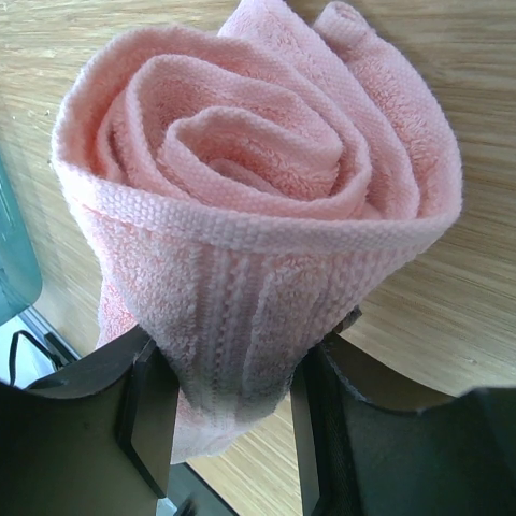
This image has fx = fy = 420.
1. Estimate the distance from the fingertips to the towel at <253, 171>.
About 2.7 inches
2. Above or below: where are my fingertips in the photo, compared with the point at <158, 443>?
Above
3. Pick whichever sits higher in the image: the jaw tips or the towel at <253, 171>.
The towel at <253, 171>
